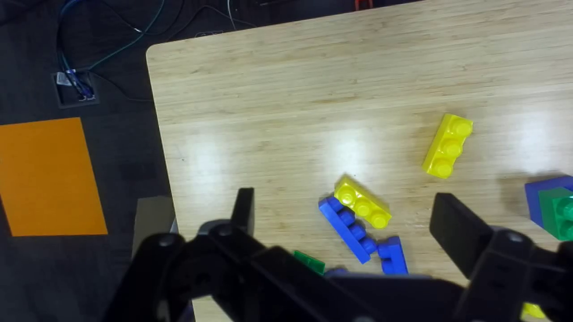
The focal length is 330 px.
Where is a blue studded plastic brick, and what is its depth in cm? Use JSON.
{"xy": [339, 215], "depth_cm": 56.3}
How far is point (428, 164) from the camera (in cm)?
51.2
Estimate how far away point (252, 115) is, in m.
0.586
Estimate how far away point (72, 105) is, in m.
1.773
